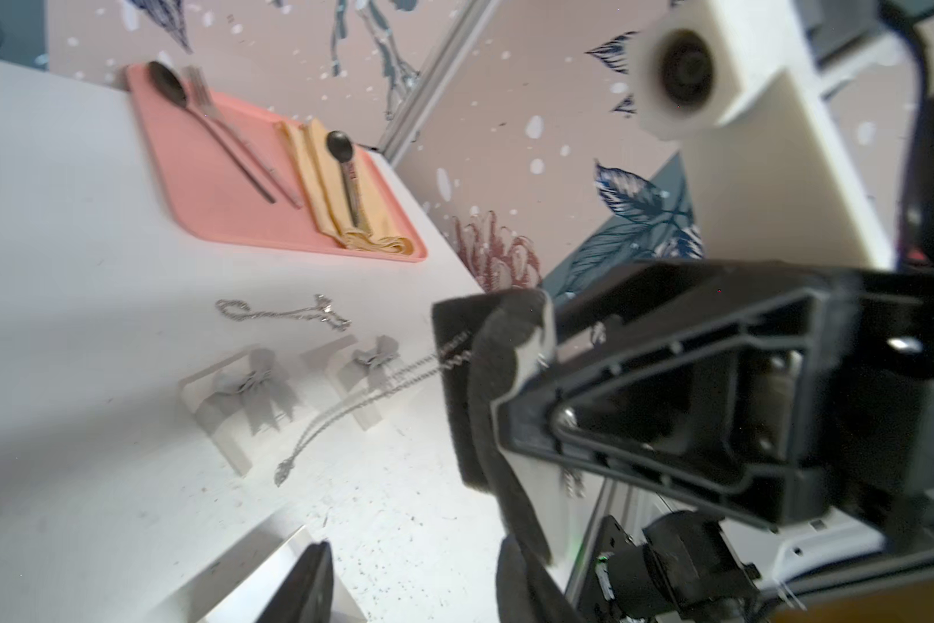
**how do i move the hand so it points straight at the pink tray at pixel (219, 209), left/right and up/down**
Left by 213 mm / up by 13 mm

**Give the along-axis distance from the fingertip plane to the pink tray.**
375 mm

